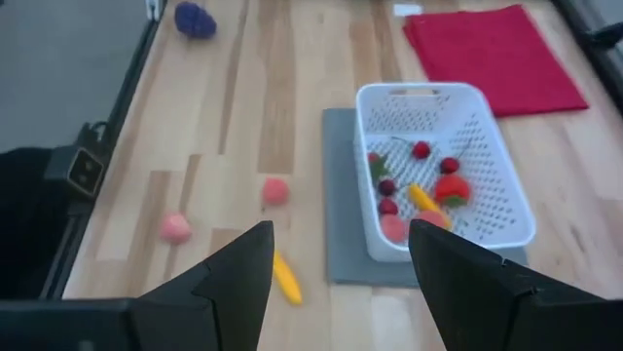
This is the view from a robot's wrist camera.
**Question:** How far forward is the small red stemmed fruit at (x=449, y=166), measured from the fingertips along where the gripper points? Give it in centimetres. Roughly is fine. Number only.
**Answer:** 28

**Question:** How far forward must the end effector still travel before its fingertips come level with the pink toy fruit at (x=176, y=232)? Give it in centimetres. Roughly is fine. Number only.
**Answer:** 20

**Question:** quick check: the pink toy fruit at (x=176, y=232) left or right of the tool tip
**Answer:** left

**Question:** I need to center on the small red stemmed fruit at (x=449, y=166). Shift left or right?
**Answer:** right

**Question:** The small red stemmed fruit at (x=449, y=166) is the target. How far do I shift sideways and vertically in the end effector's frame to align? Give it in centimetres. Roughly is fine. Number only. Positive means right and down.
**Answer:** (16, 7)

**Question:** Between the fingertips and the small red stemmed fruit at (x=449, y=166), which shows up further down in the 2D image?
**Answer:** the fingertips

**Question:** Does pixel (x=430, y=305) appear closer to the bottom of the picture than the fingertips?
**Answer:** yes

